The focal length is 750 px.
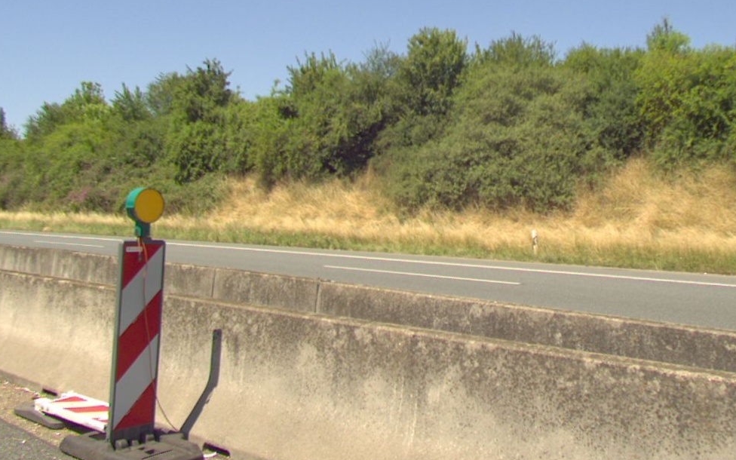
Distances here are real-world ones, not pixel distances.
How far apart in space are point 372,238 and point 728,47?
1510 cm

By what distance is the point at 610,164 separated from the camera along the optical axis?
94.1 ft

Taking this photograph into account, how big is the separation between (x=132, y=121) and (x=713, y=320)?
186 feet

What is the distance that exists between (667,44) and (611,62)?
7.82 ft

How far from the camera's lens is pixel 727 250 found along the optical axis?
19.6 meters

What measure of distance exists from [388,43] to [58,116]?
4239cm

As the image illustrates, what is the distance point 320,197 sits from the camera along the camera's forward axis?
127 feet

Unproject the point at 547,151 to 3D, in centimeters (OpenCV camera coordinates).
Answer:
(708, -297, 2904)

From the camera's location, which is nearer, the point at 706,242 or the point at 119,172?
the point at 706,242

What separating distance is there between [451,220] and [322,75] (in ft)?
57.9

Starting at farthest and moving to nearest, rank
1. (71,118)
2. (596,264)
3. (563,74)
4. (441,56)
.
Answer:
1. (71,118)
2. (441,56)
3. (563,74)
4. (596,264)

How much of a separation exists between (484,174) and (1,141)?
63.9 meters

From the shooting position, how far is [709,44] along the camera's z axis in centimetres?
2869

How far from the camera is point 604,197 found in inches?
1088

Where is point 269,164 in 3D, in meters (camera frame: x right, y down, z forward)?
(-5.44, -3.60, 42.43)

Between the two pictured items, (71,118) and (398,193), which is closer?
(398,193)

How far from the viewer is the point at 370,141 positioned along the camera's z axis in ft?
130

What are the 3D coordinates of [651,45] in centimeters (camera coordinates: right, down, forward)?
(1150, -724, 2946)

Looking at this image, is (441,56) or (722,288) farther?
(441,56)

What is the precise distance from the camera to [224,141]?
4846cm

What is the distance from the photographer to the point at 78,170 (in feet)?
191

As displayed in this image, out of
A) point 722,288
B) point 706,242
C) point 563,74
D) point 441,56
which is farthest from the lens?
point 441,56

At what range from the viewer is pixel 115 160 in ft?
181
